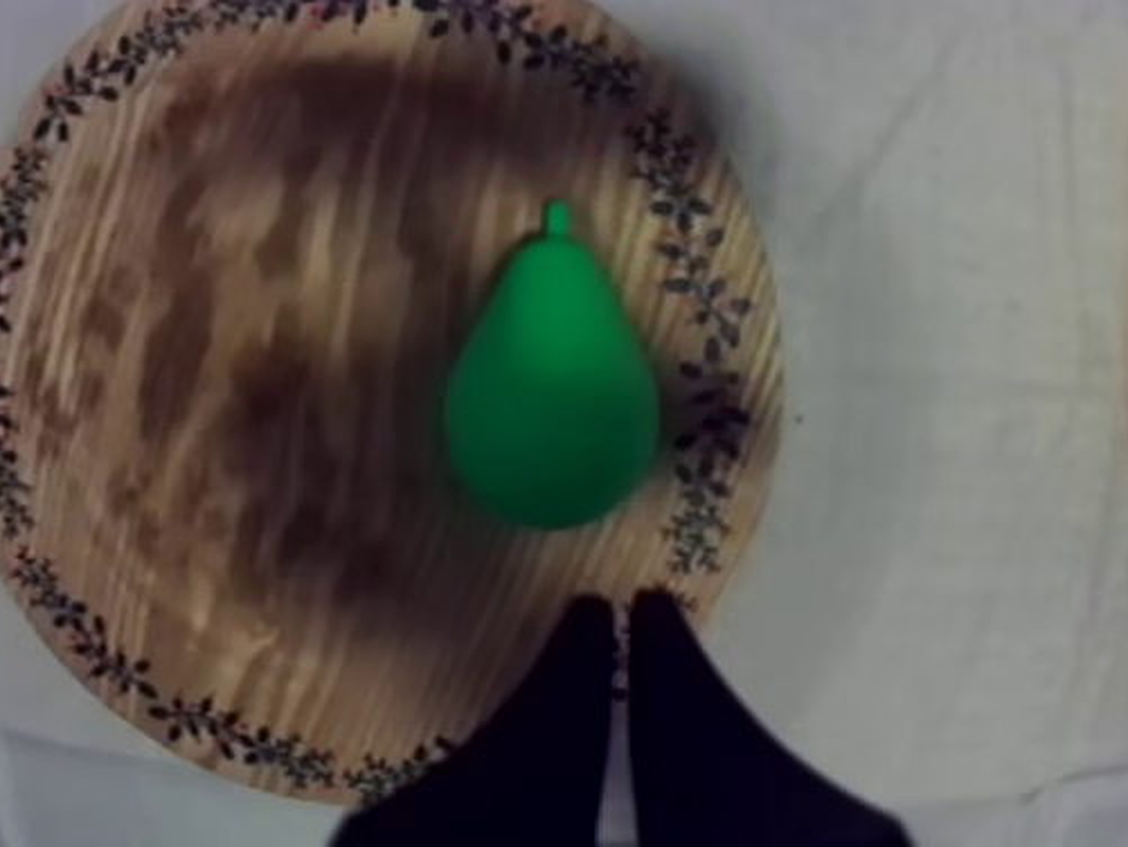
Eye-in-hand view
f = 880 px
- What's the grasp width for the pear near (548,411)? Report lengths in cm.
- 5.6 cm
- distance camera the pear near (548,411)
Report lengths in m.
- Somewhere near 0.226 m.
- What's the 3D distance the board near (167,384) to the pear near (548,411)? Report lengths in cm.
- Roughly 14.3 cm in a straight line.
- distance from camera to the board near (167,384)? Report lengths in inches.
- 10.4 in.
